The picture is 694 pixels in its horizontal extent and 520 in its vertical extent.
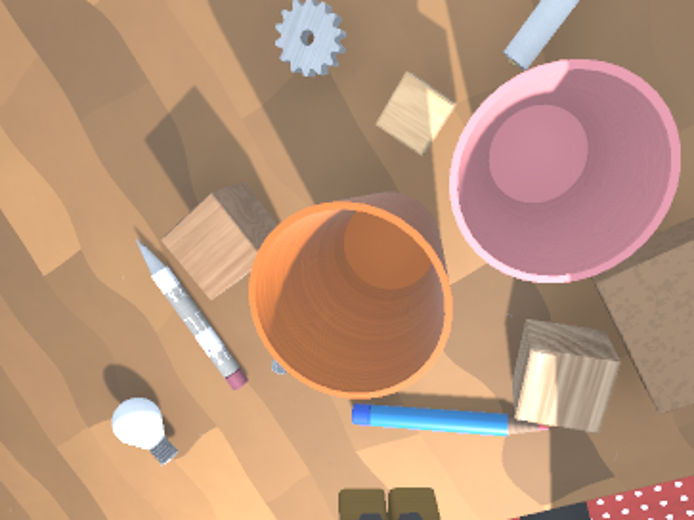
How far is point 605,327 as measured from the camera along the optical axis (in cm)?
30.6

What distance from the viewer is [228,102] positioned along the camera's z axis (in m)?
0.325

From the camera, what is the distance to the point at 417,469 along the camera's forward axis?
0.362 meters

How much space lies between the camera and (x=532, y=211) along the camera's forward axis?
0.282m

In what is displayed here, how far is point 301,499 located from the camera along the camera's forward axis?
15.58 inches

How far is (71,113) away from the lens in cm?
35.2

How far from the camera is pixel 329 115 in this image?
31.3cm
